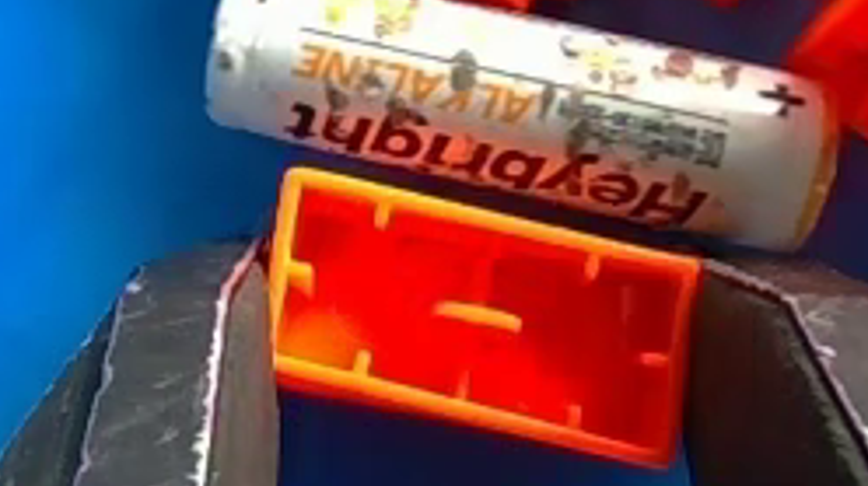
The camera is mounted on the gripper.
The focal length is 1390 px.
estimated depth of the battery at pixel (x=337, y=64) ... 0.101 m
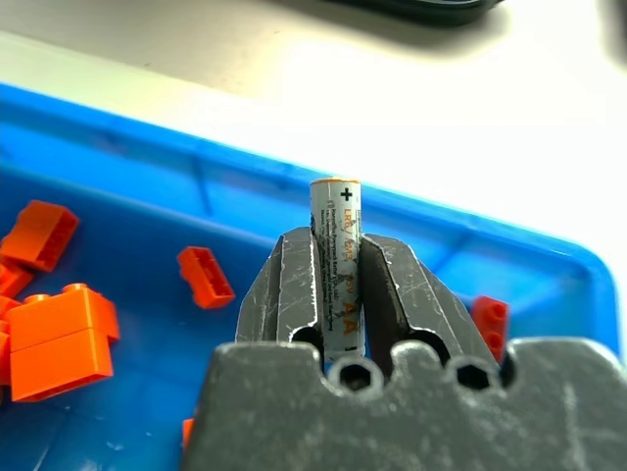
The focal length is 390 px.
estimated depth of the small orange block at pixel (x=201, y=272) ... 0.178 m
